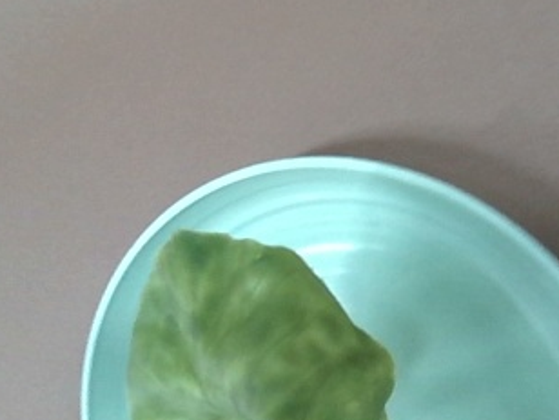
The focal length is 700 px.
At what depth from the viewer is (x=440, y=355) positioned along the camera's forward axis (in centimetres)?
21.4

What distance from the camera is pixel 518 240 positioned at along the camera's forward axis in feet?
0.628

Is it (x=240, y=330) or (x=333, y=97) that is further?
(x=333, y=97)

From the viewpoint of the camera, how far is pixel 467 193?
0.709 ft

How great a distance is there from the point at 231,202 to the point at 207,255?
3.04 inches

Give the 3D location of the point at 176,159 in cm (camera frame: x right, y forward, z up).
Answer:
(-3.7, 26.8, 1.9)

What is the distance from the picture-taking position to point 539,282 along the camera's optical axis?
0.191 metres

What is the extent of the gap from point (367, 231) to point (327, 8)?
0.247 ft

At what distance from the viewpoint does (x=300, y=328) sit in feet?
0.478

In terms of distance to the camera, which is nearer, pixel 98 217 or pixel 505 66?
pixel 505 66

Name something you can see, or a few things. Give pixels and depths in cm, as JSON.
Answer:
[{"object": "leaf", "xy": [251, 390], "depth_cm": 14.3}]

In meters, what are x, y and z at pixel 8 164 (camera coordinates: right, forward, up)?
(-0.113, 0.309, 0.019)

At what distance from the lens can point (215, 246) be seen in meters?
0.152

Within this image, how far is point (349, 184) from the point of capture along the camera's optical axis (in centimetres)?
21.0

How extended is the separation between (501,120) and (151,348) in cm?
12.3

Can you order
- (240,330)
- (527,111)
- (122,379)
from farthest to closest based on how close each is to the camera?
(122,379) → (527,111) → (240,330)

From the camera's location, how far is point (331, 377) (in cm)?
14.4
